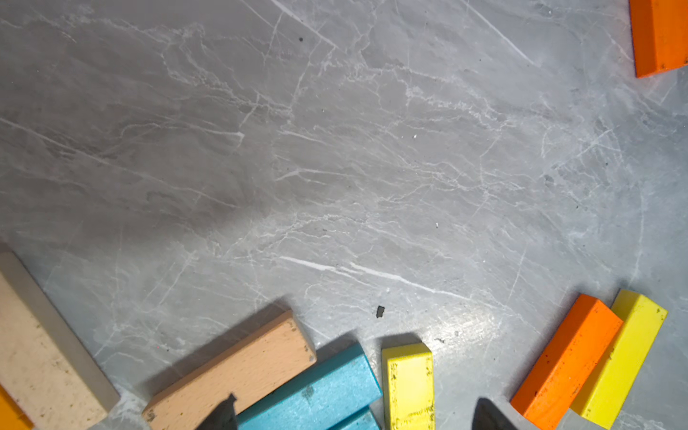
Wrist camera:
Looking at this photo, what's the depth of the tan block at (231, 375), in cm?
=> The tan block at (231, 375) sits about 17.1 centimeters away.
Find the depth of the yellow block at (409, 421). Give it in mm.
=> The camera is 189 millimeters from the yellow block at (409, 421).
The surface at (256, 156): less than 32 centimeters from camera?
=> yes
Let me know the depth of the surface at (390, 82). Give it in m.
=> 0.191 meters or so.
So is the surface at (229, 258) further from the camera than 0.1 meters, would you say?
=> yes
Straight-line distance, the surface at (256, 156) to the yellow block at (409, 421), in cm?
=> My estimate is 17.3 centimeters.
